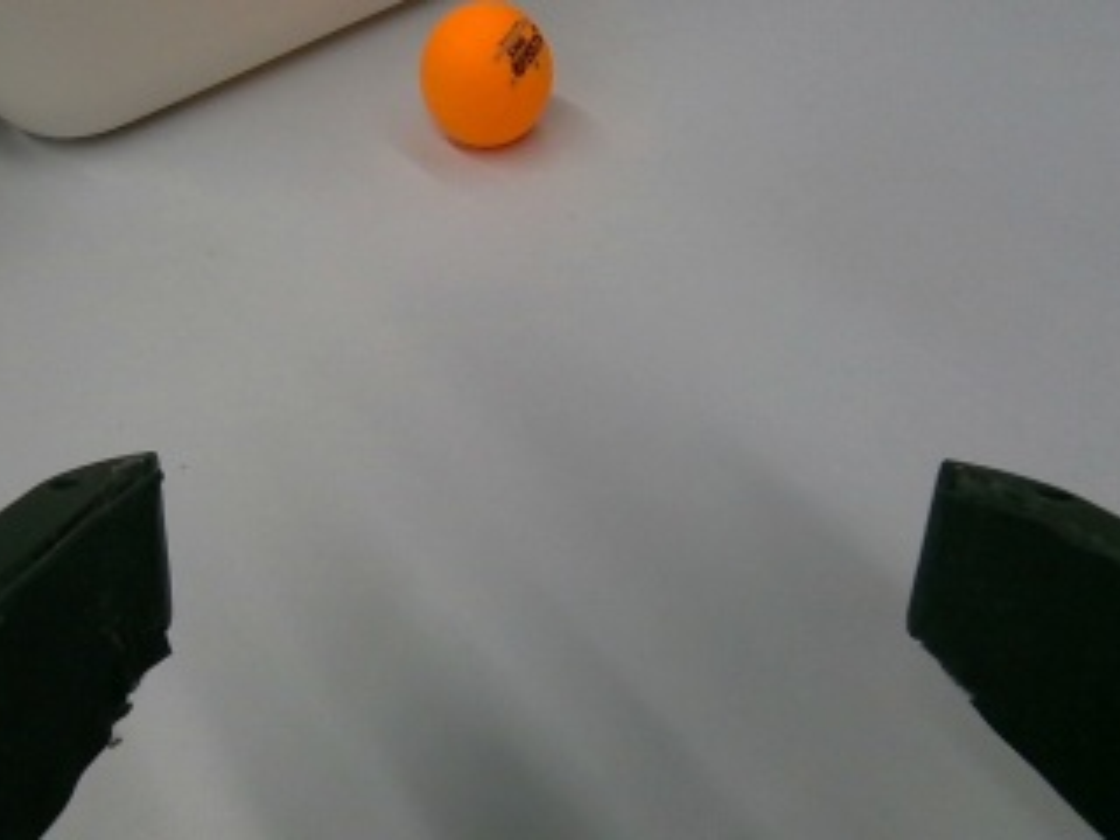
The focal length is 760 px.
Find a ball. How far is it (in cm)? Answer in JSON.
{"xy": [484, 71], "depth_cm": 21.5}
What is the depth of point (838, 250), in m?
0.204
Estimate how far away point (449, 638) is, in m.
0.150
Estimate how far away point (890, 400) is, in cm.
17.4
